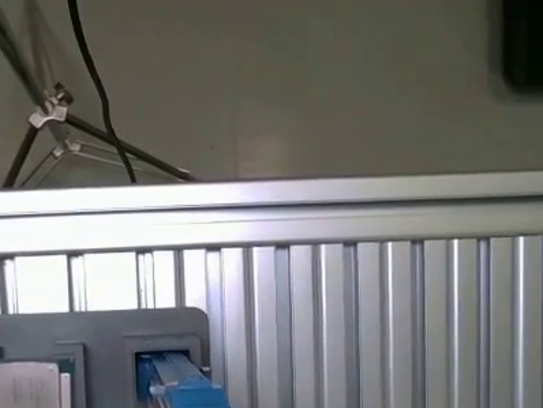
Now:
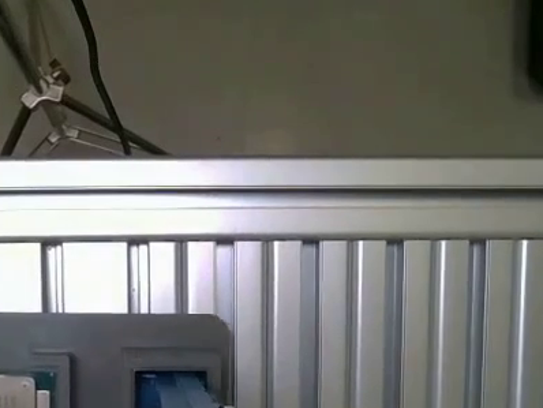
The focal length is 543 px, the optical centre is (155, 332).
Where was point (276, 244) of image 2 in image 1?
[255, 250]
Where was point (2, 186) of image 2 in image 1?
[32, 210]
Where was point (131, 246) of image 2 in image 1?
[139, 255]
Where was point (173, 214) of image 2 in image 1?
[172, 229]
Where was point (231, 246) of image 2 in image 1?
[218, 252]
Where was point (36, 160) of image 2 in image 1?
[58, 188]
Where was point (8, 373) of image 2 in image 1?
[37, 360]
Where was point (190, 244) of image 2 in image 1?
[186, 252]
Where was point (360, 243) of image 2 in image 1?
[326, 248]
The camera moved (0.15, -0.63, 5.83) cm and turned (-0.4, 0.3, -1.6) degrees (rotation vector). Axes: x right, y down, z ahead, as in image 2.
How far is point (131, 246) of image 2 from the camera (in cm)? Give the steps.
Same point in image 1: (139, 255)
Lens distortion: small
Corrected for the turn = (139, 255) rotated by (0.4, -0.3, 1.6) degrees = (138, 251)
Parallax in x = 138 - 131 = 7 px, too small to triangulate
Depth by eye: about 26.0 cm
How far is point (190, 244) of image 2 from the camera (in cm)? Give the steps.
Same point in image 1: (186, 252)
Lens distortion: small
Corrected for the turn = (186, 252) rotated by (0.4, -0.3, 1.6) degrees = (185, 249)
Parallax in x = 185 - 190 = -5 px, too small to triangulate
Depth by eye: about 25.9 cm
